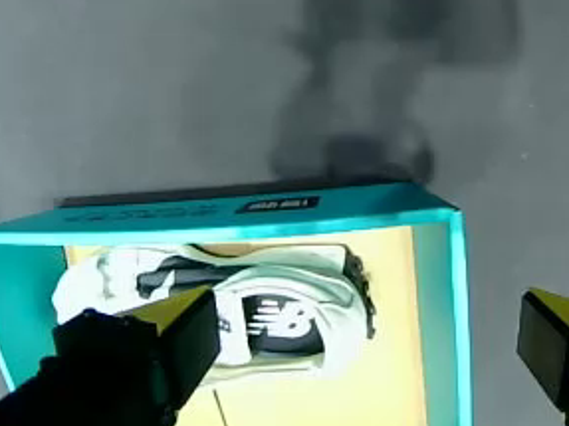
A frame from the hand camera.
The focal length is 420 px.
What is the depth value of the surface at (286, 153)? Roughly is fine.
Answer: 36 cm
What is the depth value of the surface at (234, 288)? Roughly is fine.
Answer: 29 cm
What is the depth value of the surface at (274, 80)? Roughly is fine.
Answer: 35 cm
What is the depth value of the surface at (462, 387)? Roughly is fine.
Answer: 24 cm
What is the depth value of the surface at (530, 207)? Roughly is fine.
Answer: 34 cm
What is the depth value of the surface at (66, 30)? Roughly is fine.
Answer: 38 cm
